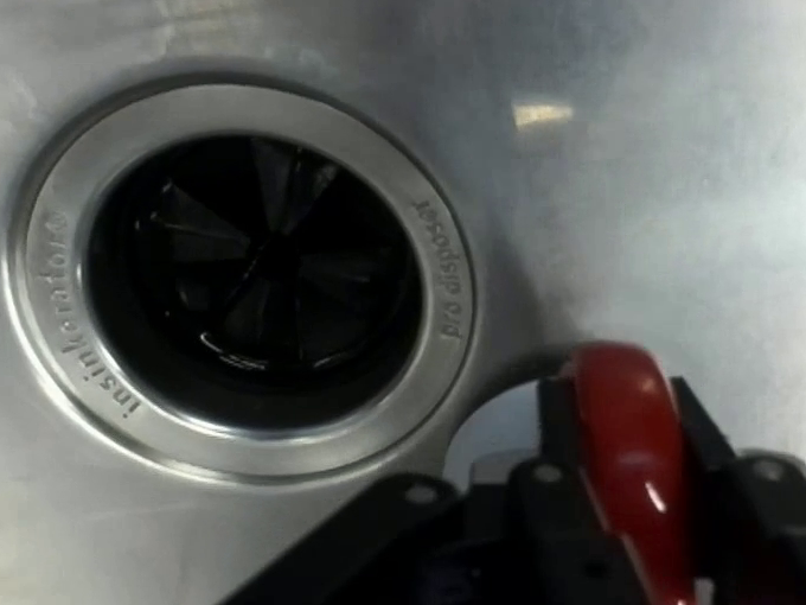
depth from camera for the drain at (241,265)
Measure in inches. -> approximately 9.8 inches
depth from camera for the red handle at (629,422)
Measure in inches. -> approximately 5.5 inches
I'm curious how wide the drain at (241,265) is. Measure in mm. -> approximately 116 millimeters
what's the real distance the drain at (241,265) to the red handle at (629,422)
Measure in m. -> approximately 0.145 meters
